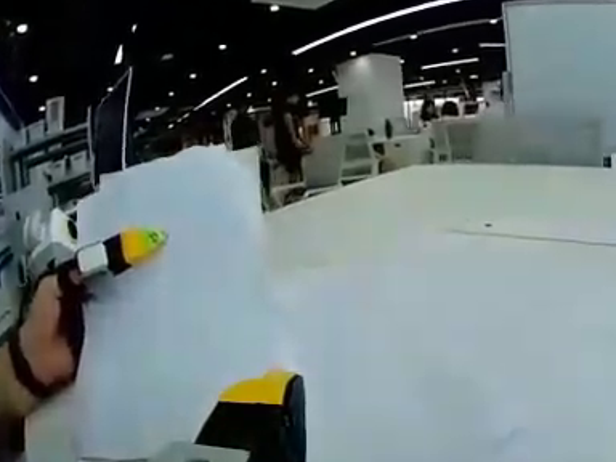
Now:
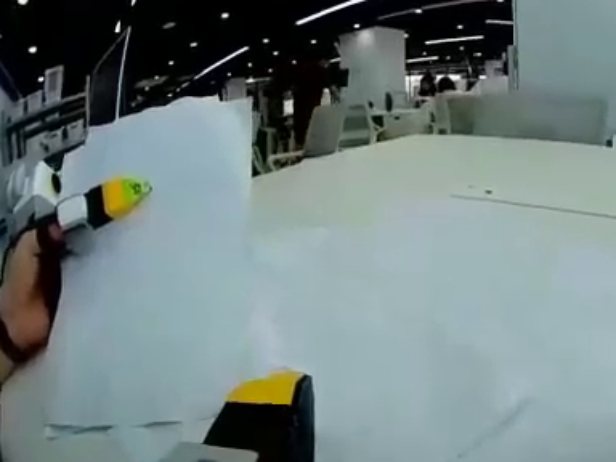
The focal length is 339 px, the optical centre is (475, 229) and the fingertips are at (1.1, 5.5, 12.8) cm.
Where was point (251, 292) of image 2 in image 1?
[264, 331]
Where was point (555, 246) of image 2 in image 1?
[553, 276]
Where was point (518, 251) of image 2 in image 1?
[517, 283]
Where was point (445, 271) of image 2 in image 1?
[448, 307]
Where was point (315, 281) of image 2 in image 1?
[327, 321]
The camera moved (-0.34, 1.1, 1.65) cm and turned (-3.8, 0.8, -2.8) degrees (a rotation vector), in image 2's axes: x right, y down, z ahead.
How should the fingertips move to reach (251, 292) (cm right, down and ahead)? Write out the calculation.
Match in image 1: (264, 331)
Lens distortion: too large to triangulate
Estimated depth ≈ 21.1 cm
Right of the camera ≈ -16.9 cm
Down from the camera ≈ 4.8 cm
Offset = (right, down, depth) - fingertips = (-16.9, 4.8, 21.1) - (1.1, 5.5, 12.8) = (-18.0, -0.7, 8.3) cm
Is that point where the fingertips would close? no
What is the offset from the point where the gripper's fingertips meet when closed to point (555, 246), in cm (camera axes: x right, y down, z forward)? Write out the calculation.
Match in image 1: (553, 276)
Lens distortion: too large to triangulate
Estimated depth ≈ 29.2 cm
Right of the camera ≈ 7.1 cm
Down from the camera ≈ 1.5 cm
Offset = (right, down, depth) - fingertips = (7.1, 1.5, 29.2) - (1.1, 5.5, 12.8) = (6.0, -4.0, 16.4) cm
Is that point where the fingertips would close? no
